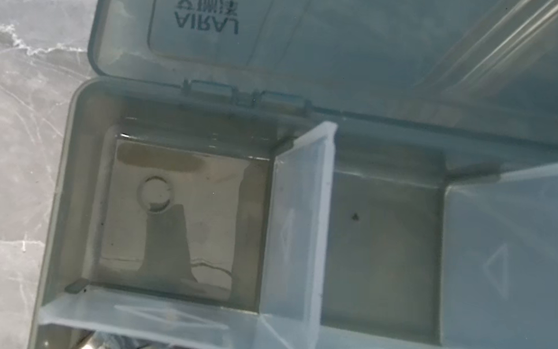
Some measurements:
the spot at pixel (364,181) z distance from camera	18cm
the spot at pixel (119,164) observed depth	15cm
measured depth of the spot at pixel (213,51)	15cm
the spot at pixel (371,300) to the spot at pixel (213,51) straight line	11cm
